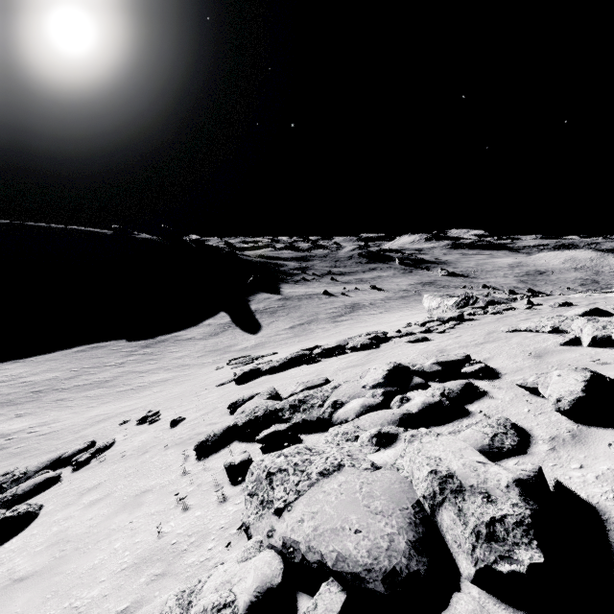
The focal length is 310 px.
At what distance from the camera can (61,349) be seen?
134 ft

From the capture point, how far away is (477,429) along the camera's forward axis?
430cm

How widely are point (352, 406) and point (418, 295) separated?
63750mm

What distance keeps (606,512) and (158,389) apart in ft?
85.1

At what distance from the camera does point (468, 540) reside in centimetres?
252

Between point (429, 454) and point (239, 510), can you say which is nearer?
point (429, 454)

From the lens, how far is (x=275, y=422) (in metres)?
7.98

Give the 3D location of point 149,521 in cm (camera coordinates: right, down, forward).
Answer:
(-267, 363, 519)

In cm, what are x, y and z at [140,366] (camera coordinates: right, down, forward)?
(-1735, 625, 3200)

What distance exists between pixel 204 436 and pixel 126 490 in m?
1.91

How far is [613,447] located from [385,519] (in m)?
2.57

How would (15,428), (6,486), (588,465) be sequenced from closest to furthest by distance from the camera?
1. (588,465)
2. (6,486)
3. (15,428)

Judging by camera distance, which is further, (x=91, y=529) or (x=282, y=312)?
(x=282, y=312)

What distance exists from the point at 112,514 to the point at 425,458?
244 inches

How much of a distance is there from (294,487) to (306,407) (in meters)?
3.31

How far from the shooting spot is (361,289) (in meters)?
79.5

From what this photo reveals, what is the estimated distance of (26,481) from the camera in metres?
10.1

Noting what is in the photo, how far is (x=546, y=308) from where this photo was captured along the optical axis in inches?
655

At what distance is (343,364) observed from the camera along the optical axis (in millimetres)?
11938

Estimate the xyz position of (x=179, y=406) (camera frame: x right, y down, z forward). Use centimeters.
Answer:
(-584, 456, 1411)

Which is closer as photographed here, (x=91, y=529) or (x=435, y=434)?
(x=435, y=434)

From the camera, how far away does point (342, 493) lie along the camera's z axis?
11.1 feet

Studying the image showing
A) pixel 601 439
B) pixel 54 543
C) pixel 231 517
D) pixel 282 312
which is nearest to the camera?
pixel 601 439
